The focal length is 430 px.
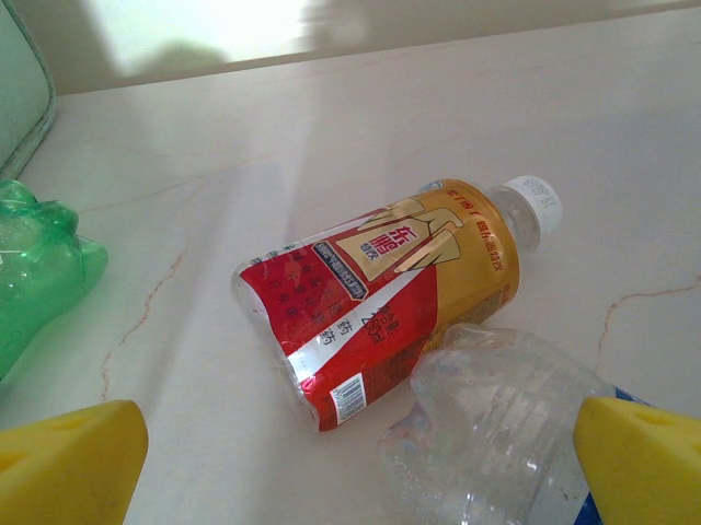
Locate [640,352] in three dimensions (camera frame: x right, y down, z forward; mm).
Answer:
(115, 36, 169)

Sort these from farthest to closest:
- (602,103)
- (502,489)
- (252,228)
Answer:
1. (602,103)
2. (252,228)
3. (502,489)

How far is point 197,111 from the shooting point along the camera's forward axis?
1.096 ft

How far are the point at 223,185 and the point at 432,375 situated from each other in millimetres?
187

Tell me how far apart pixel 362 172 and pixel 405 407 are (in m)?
0.15

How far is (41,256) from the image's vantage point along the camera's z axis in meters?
0.18

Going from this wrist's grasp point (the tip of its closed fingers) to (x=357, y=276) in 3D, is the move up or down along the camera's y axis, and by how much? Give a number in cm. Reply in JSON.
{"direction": "up", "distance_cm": 3.0}

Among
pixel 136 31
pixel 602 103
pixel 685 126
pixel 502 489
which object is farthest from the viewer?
pixel 136 31

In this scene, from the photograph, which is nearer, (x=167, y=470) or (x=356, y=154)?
(x=167, y=470)

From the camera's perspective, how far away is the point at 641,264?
0.652 feet

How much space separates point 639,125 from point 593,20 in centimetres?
21.3

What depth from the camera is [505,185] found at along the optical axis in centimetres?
18.1

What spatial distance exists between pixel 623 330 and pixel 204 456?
173mm

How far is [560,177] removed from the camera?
0.802ft

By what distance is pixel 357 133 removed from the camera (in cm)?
29.3

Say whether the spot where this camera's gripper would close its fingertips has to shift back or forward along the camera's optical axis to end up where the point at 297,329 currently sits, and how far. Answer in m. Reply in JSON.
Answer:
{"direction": "forward", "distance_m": 0.033}

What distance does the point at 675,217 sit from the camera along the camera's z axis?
21.7cm

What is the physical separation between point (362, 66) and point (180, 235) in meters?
0.22

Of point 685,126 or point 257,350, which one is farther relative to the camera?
point 685,126

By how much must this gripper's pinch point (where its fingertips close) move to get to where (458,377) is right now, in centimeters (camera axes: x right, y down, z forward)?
(3.1, 0.0, 3.7)

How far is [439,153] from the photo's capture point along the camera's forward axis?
270mm

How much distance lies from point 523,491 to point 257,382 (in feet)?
0.35

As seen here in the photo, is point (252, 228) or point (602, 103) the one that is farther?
point (602, 103)

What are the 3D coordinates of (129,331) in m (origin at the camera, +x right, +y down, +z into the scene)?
(-0.102, 0.032, 0.198)

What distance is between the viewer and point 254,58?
407mm

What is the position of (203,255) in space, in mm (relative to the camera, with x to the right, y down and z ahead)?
(-78, -3, 227)

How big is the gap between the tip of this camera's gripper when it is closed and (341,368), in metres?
0.04
